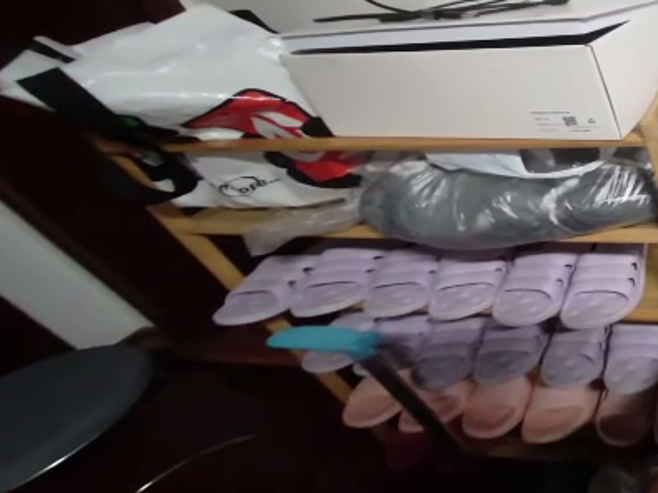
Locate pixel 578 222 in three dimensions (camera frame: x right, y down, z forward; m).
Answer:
(0.202, -0.005, 0.586)

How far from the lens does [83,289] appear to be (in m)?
2.125

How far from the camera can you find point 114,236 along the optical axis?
2.030 m

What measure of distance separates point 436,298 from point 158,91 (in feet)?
1.483

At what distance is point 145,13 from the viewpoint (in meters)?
1.056

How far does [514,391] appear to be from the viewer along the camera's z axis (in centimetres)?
110.9

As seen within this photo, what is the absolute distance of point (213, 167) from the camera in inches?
36.94

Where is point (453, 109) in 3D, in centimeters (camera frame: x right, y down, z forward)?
(7.3, -15.5, 56.9)

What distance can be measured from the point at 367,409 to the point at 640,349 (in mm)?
581

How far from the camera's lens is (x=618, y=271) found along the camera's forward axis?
28.61 inches

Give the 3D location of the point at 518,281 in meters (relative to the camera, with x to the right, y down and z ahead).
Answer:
(0.199, 0.089, 0.819)

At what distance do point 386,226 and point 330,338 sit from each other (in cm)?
15.9

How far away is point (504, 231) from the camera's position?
25.18 inches

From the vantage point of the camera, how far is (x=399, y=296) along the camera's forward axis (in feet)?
3.142

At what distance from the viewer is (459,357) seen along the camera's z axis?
39.47 inches
